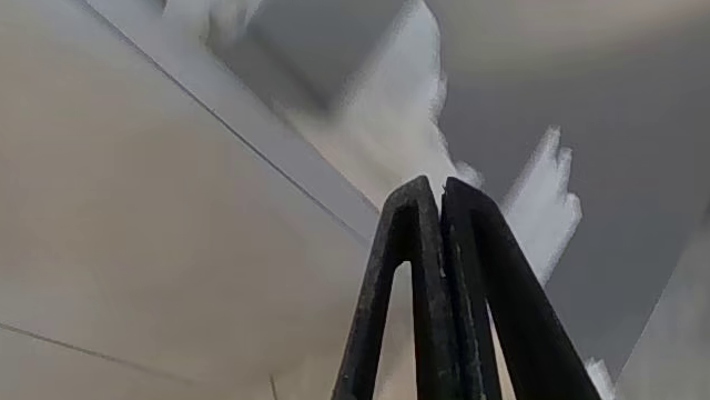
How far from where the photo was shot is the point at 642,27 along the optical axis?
751 millimetres

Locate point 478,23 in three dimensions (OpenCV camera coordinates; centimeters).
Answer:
(11.8, -16.8, 68.7)

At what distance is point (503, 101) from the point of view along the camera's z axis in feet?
2.53

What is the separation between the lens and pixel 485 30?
696mm

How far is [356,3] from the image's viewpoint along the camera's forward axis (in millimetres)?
650

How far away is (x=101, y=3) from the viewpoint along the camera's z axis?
60.6cm

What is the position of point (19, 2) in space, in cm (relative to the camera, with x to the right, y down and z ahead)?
(-26.8, -15.7, 58.0)

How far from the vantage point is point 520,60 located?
733 millimetres

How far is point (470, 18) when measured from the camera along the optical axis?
0.68m

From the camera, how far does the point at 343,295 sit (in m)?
1.22

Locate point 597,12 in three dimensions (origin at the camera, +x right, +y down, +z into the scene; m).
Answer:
(0.242, -0.187, 0.714)

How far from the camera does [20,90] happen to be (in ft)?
2.13

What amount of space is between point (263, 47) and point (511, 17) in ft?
0.79
